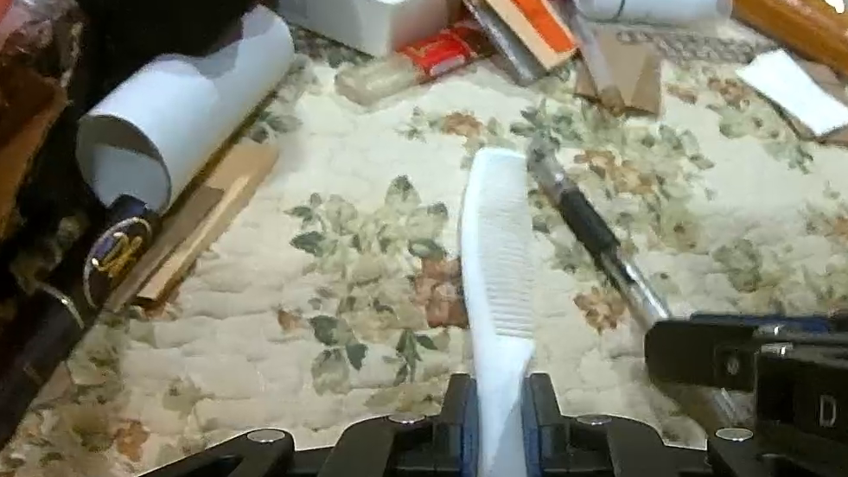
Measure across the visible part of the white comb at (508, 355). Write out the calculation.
True span ≈ 1.7 cm
Endpoints: (472, 357), (534, 355)
Span in pixels = √((534 − 472)² + (357 − 355)²) = 62 px
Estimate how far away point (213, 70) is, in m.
0.20
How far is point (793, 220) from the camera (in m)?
0.27
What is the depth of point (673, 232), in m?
0.24
